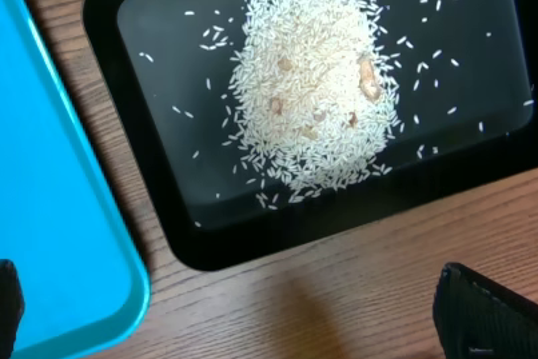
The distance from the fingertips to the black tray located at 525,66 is 28.7 centimetres.
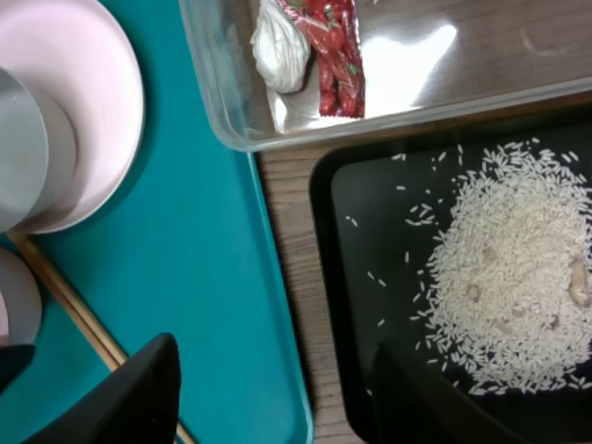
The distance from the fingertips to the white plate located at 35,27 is 34.2 centimetres.
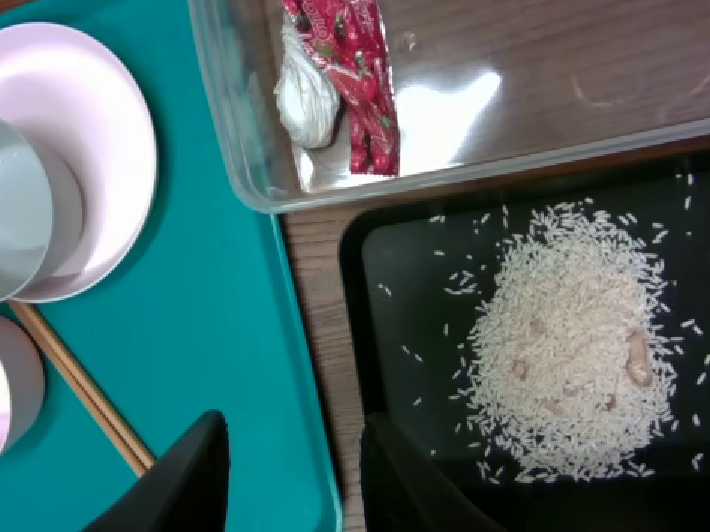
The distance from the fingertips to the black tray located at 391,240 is 21.7 centimetres.
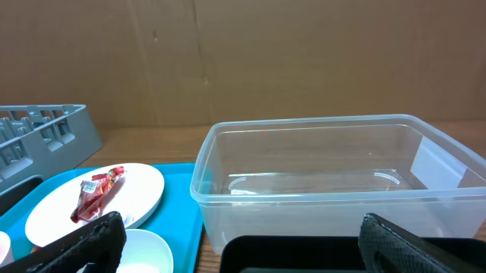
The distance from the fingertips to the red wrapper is 38.7 centimetres.
